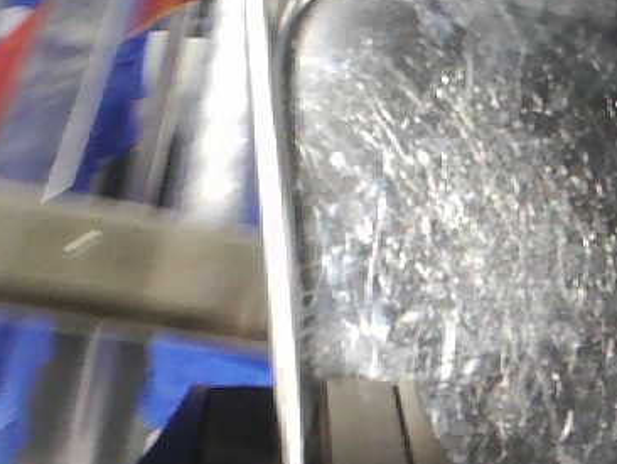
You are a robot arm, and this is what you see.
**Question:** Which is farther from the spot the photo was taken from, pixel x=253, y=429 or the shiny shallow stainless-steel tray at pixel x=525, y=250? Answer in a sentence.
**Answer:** Measured from the camera, the farther of pixel x=253, y=429 and the shiny shallow stainless-steel tray at pixel x=525, y=250 is the shiny shallow stainless-steel tray at pixel x=525, y=250.

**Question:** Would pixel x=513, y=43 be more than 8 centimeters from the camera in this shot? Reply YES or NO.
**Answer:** YES.

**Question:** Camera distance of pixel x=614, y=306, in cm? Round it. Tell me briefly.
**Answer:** Pixel x=614, y=306 is at a depth of 16 centimeters.

